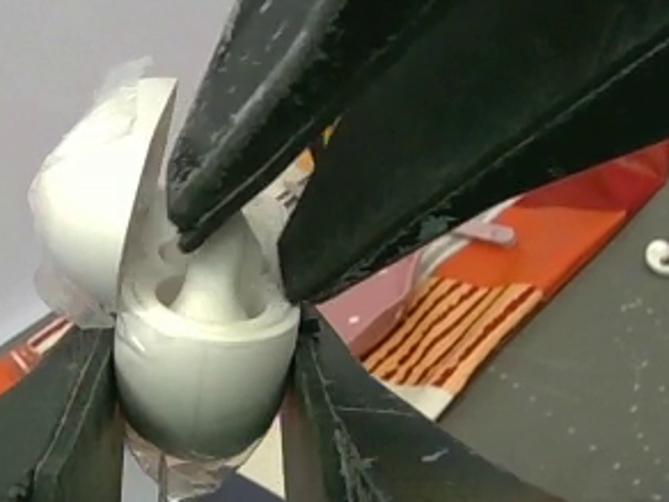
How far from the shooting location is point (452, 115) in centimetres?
11.4

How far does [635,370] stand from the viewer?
47.1 centimetres

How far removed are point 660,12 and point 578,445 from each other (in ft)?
1.197

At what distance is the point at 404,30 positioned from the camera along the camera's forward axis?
0.091 metres

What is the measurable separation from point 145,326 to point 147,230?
0.042 feet

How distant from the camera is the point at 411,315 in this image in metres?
0.557

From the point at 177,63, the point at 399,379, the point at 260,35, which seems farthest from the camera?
the point at 177,63

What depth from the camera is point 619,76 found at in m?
0.100

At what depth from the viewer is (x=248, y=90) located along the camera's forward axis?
0.323 feet

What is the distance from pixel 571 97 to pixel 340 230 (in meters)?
0.033

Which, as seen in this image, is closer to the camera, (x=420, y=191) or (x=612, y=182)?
(x=420, y=191)

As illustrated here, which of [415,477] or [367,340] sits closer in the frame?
[415,477]

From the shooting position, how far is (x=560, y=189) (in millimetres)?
628

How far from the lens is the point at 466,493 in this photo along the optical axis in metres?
0.077

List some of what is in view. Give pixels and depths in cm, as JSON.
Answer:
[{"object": "case", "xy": [198, 370], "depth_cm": 10.8}]

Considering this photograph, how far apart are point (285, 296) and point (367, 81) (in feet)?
0.123

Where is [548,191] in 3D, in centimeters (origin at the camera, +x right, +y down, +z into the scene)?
(14.3, -4.1, 63.4)

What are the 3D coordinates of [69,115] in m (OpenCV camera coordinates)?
(-0.219, -0.112, 0.717)
